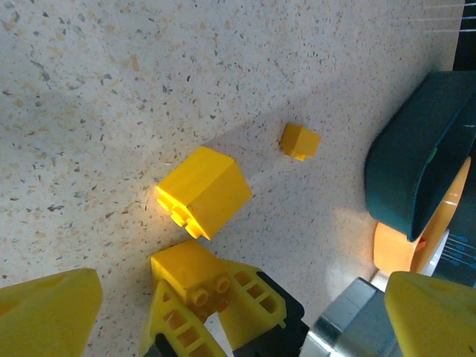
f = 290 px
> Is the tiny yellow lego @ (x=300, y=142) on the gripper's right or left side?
The answer is right.
